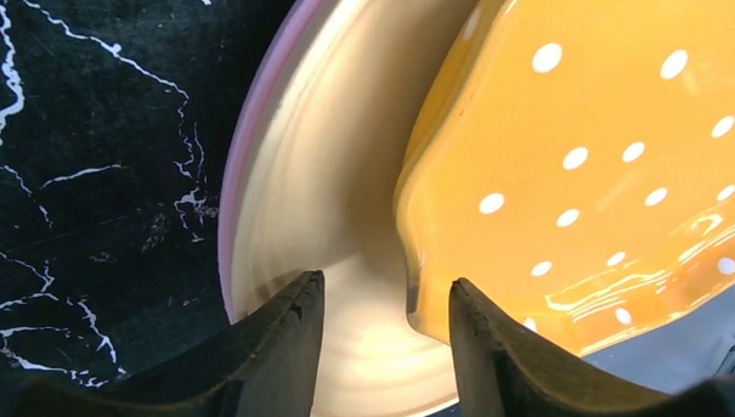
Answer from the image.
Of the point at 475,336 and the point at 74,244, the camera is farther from the point at 74,244.
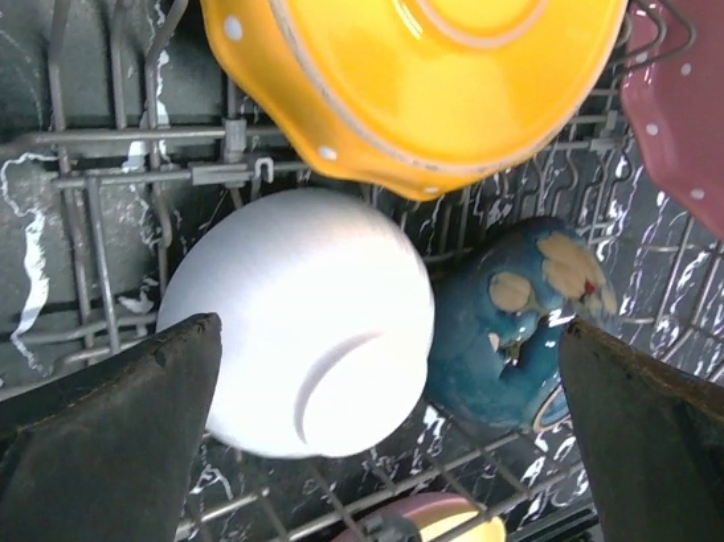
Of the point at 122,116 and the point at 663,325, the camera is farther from the point at 663,325.
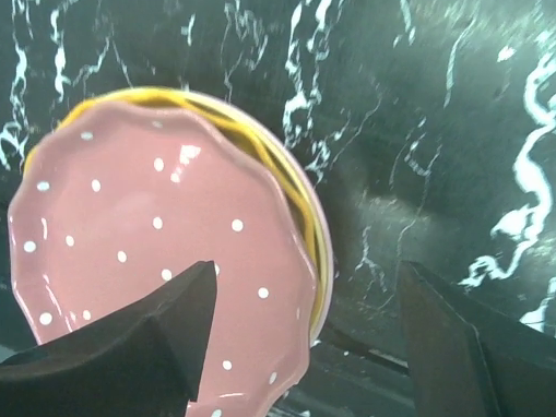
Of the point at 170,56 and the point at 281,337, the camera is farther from the point at 170,56.
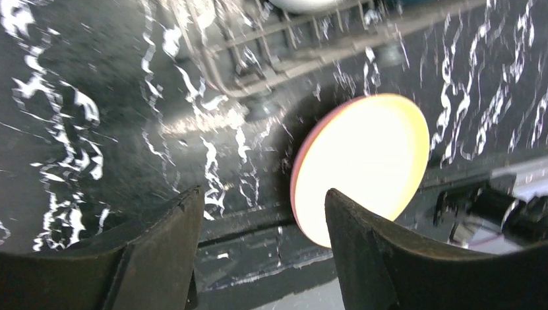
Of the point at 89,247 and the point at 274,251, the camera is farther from the point at 274,251.
